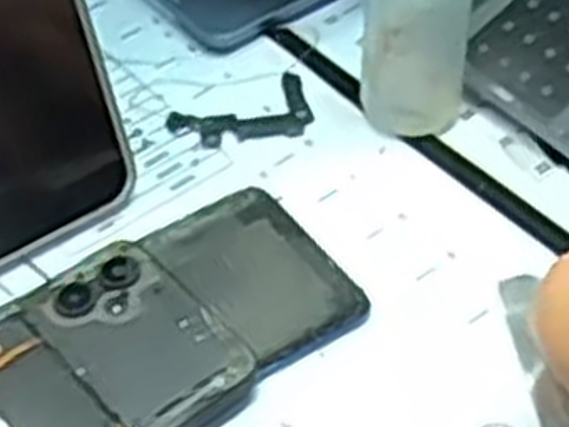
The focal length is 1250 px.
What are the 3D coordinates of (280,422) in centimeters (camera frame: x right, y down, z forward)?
(-0.1, 6.6, 39.1)

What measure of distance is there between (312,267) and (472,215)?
0.06 m

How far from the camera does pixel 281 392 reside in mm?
398

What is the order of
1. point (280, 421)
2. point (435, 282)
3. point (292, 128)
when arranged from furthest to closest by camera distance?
point (292, 128), point (435, 282), point (280, 421)

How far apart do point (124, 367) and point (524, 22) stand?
21.6 cm

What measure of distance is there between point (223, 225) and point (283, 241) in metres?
0.02

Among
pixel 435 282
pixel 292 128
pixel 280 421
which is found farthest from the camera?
pixel 292 128

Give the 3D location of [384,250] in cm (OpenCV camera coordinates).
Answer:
(3.5, 1.3, 44.1)

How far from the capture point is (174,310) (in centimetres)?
40.8

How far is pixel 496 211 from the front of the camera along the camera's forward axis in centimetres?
45.0

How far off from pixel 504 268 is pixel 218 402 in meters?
0.12

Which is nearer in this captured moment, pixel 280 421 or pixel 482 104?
pixel 280 421

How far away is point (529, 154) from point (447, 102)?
1.44 inches

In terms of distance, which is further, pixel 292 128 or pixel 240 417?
pixel 292 128

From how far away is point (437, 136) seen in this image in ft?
1.58

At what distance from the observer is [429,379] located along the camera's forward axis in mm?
403

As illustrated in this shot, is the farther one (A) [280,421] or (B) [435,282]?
(B) [435,282]

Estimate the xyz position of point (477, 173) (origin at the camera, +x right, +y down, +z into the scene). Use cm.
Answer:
(7.2, -1.5, 46.6)

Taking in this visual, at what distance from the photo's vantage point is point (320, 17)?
52.8 centimetres

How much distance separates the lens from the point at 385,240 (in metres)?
0.44

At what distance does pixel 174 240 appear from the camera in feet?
1.43

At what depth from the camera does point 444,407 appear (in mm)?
395

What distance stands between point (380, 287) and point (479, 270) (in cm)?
3.5
